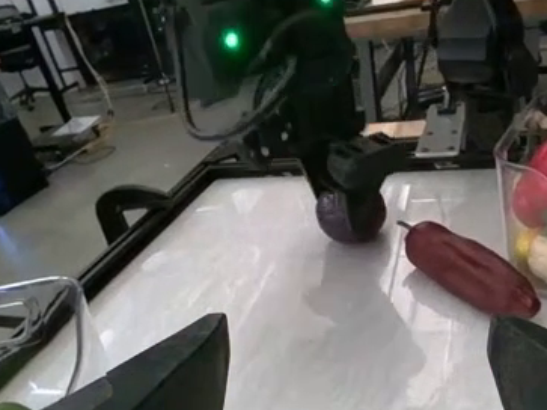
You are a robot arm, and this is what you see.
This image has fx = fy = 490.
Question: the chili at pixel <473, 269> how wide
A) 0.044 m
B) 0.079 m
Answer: A)

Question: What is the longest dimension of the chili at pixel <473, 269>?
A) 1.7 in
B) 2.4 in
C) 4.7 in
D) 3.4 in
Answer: C)

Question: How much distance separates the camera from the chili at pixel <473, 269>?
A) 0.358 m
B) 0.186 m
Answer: A)

